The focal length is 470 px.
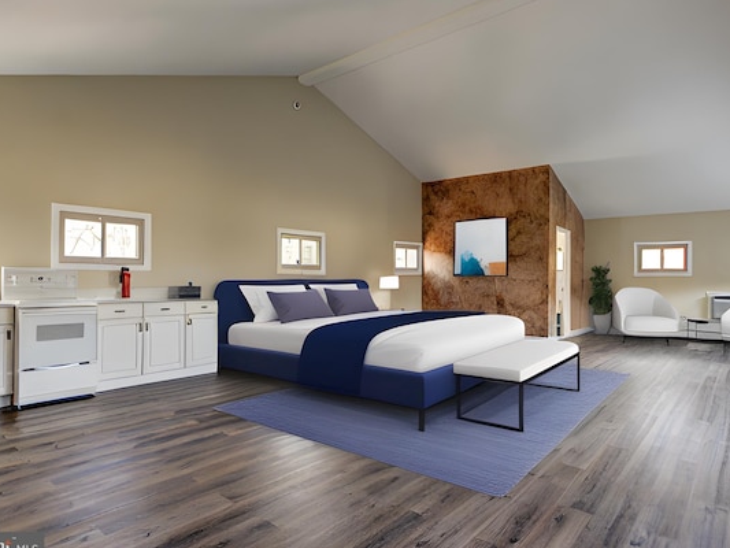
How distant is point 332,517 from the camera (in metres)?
2.07

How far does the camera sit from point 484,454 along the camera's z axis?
9.06 feet

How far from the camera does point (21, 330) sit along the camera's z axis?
3.77 meters

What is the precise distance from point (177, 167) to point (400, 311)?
3.19 m

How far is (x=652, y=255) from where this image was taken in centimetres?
820

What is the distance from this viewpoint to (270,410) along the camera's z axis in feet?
12.3

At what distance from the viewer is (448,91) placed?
6.29m

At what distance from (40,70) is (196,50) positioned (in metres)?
1.33

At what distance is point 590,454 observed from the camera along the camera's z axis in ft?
8.97

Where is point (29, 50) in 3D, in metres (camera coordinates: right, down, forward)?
(-2.58, -1.73, 3.73)

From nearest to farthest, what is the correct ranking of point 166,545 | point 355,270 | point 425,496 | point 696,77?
point 166,545, point 425,496, point 696,77, point 355,270

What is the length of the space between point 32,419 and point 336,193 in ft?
15.5

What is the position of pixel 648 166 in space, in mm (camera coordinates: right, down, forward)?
(4220, -1599, 6732)

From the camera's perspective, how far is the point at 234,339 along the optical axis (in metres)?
5.24

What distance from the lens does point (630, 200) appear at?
779 centimetres

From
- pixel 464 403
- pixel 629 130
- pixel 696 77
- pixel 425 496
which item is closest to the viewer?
pixel 425 496

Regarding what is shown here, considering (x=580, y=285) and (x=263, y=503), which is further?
(x=580, y=285)

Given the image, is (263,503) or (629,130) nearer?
(263,503)

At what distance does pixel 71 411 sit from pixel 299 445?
2.02m

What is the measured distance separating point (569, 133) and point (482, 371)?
4.56 m

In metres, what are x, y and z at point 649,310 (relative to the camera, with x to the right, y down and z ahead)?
(4.69, 0.60, 7.47)

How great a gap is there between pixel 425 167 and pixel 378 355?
5436 millimetres

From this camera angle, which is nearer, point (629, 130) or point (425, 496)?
point (425, 496)
